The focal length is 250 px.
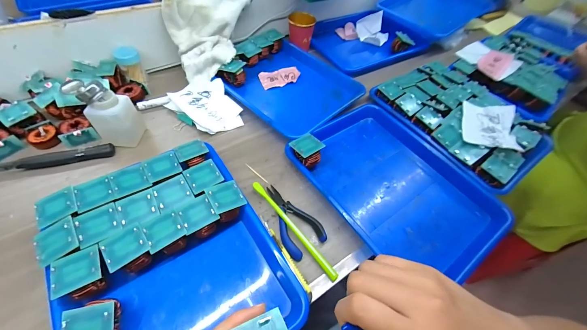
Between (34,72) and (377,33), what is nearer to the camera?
(34,72)

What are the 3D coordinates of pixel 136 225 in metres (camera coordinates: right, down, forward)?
(-0.205, 0.080, 0.323)

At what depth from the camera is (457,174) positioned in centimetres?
45.6

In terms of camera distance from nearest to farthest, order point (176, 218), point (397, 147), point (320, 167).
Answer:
1. point (176, 218)
2. point (320, 167)
3. point (397, 147)

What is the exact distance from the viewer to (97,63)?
517mm

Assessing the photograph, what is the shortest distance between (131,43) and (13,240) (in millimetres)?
416

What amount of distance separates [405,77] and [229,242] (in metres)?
0.530

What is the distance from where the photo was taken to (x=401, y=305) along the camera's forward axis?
150mm

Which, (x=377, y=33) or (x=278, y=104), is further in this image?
(x=377, y=33)

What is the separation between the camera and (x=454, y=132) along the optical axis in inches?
19.39

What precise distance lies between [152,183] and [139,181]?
18 millimetres

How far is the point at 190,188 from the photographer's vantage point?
361 millimetres

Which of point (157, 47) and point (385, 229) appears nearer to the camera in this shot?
point (385, 229)

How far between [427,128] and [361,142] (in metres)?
0.146

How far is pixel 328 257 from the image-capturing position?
1.201 ft

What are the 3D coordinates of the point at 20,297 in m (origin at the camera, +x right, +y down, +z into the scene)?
(-0.348, 0.169, 0.315)

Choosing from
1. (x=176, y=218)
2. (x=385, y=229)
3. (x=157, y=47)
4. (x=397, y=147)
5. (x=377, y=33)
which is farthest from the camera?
(x=377, y=33)

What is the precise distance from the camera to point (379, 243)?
376mm

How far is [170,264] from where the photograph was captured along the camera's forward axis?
1.113ft

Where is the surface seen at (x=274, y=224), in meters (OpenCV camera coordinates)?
(-0.030, 0.095, 0.391)

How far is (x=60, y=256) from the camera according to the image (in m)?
0.295

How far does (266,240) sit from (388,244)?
0.186 m

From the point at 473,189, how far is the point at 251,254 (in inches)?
15.85
